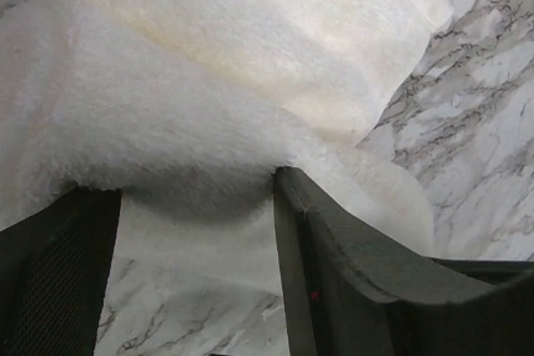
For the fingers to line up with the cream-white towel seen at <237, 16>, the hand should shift 0.012 m right.
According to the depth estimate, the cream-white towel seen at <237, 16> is 0.150 m from the camera.
